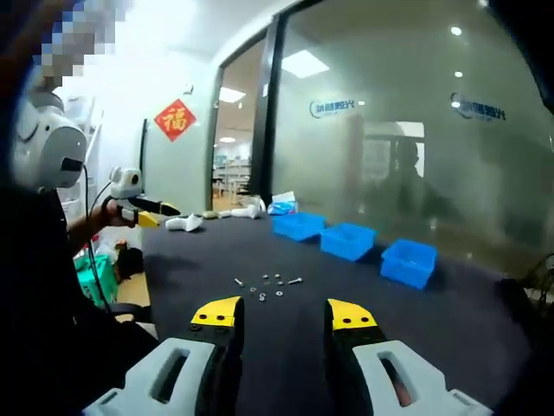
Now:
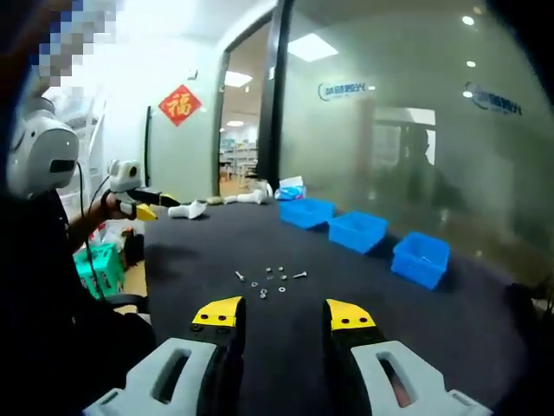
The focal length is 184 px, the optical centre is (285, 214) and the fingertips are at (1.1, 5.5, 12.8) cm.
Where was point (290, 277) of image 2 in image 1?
[286, 283]
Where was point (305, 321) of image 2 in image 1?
[303, 324]
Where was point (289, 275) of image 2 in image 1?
[285, 281]
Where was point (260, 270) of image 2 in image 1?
[258, 277]
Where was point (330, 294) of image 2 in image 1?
[324, 297]
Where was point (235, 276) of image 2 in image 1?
[233, 283]
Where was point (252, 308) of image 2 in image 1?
[251, 311]
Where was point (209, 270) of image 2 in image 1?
[207, 280]
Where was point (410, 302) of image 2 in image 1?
[400, 302]
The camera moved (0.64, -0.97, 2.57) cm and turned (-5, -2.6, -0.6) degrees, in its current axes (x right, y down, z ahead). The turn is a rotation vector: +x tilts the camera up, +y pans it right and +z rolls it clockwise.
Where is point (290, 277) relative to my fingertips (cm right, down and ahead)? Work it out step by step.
Match in image 1: (286, 283)
Lens distortion: too large to triangulate
Depth ~ 30.9 cm
Right of the camera ~ 0.9 cm
Down from the camera ~ 11.0 cm
Offset = (right, down, depth) - fingertips = (0.9, 11.0, 30.9) - (1.1, 5.5, 12.8) = (-0.2, 5.5, 18.1) cm
Between the fingers? no
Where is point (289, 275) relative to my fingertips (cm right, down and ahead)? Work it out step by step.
Match in image 1: (285, 281)
Lens distortion: too large to triangulate
Depth ~ 31.5 cm
Right of the camera ~ 0.7 cm
Down from the camera ~ 10.8 cm
Offset = (right, down, depth) - fingertips = (0.7, 10.8, 31.5) - (1.1, 5.5, 12.8) = (-0.4, 5.3, 18.7) cm
Between the fingers? no
